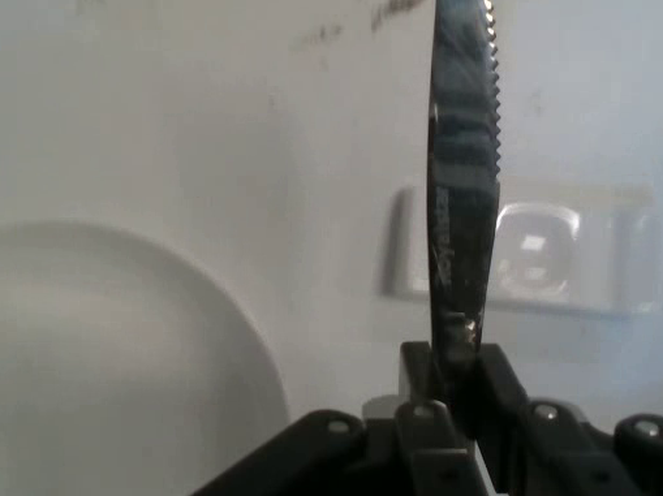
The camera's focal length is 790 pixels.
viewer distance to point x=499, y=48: 32 cm
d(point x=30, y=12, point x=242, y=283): 13 cm
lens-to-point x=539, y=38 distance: 32 cm
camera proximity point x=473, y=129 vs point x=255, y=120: Point x=473, y=129
